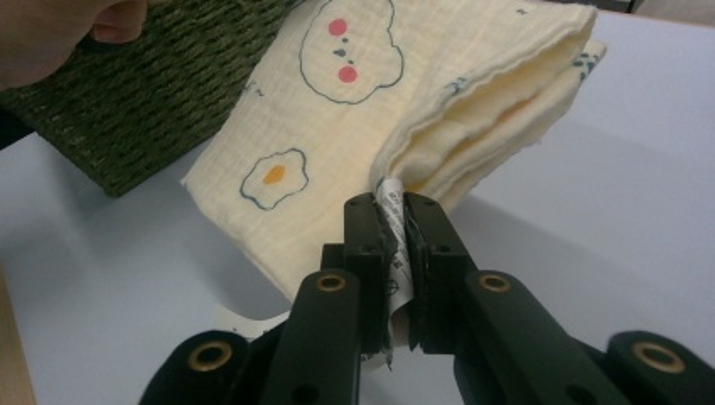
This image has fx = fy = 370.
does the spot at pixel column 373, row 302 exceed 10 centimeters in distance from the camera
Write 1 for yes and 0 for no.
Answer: 0
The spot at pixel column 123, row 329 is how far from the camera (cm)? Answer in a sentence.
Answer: The depth of the spot at pixel column 123, row 329 is 22.2 centimeters.
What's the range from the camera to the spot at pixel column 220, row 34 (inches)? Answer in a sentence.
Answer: Relative to the camera, the spot at pixel column 220, row 34 sits at a depth of 11.3 inches.
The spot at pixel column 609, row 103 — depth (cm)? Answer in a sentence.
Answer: The z-distance from the camera to the spot at pixel column 609, row 103 is 26.0 centimeters.
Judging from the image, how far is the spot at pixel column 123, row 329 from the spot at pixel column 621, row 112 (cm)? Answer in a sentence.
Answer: The distance separating the spot at pixel column 123, row 329 and the spot at pixel column 621, row 112 is roughly 35.6 centimeters.
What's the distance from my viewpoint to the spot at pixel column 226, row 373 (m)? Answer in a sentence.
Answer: The spot at pixel column 226, row 373 lies at roughly 0.052 meters from the camera.
